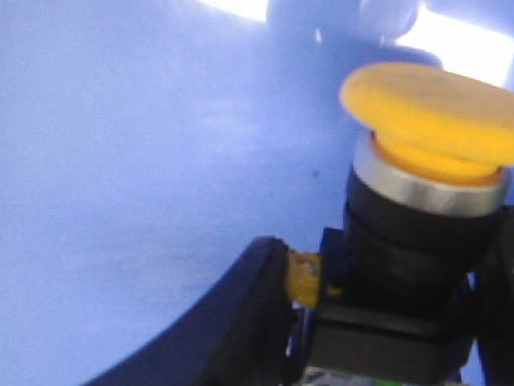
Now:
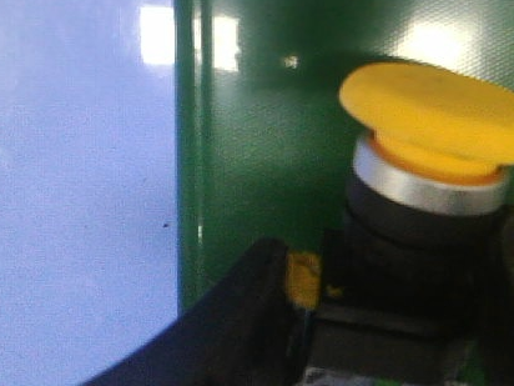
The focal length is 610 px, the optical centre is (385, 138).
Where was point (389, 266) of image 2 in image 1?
moved
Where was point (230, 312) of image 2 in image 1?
on the gripper
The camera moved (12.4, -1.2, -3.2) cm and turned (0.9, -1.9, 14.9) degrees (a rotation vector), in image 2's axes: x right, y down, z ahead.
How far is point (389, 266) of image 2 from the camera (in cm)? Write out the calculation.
Match in image 1: it moved, so can't triangulate
Estimated depth ≈ 11.4 cm
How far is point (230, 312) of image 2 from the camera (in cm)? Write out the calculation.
Match in image 1: it moves with the camera, so can't triangulate
Estimated depth ≈ 9.1 cm
